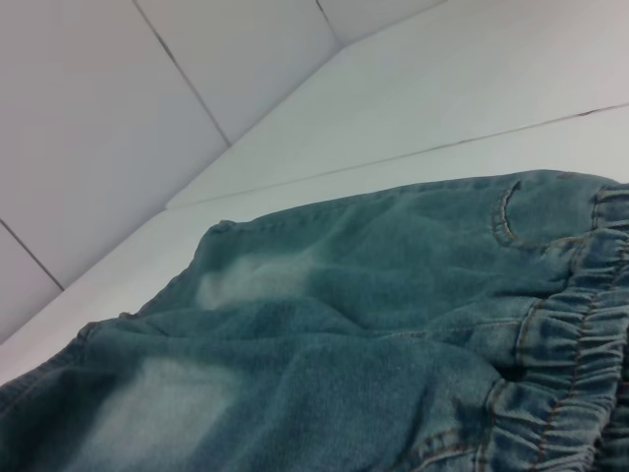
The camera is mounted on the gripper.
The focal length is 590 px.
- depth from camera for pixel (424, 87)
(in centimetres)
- Approximately 76.0cm.
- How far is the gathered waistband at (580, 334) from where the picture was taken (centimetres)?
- 24.1cm or so.
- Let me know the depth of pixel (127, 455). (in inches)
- Around 15.8in.
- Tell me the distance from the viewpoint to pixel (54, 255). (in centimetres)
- I'd estimate 89.5cm.
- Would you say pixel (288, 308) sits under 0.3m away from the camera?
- No
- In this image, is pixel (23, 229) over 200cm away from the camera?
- No
